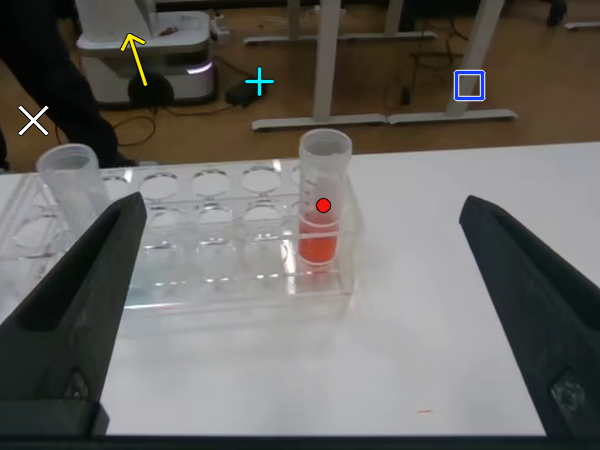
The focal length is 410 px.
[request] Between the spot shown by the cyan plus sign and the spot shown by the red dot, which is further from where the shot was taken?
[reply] The spot shown by the cyan plus sign
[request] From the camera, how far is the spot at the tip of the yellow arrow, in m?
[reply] 1.68 metres
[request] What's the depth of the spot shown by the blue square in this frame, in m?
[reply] 1.71 metres
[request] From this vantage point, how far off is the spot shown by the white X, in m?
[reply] 1.74 metres
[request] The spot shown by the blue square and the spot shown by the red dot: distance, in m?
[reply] 1.71 metres
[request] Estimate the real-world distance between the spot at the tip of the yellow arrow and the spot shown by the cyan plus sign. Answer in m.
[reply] 0.61 metres
